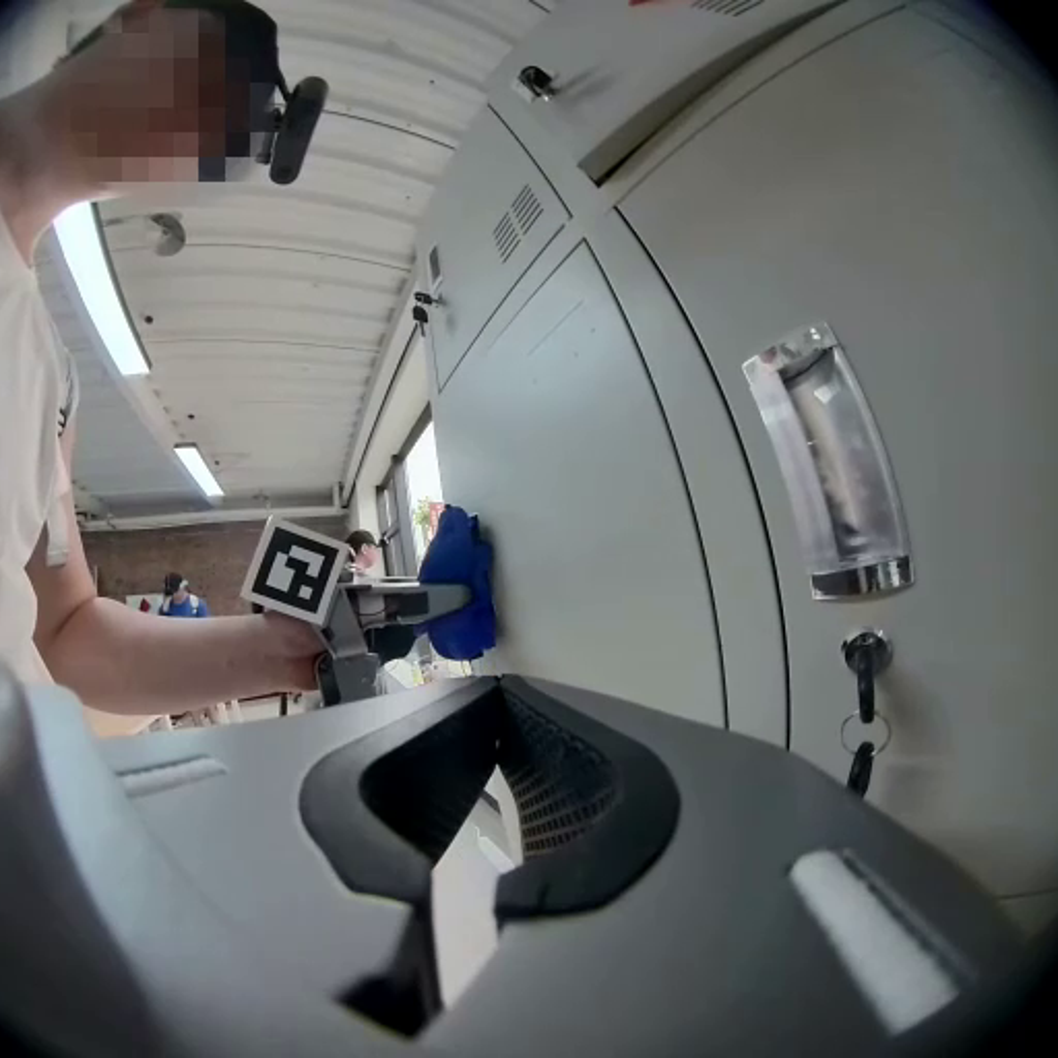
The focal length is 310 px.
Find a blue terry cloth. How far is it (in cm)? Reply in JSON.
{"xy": [457, 556], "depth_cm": 29.0}
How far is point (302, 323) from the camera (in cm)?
162.6
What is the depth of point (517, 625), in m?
0.271
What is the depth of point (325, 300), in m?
1.521
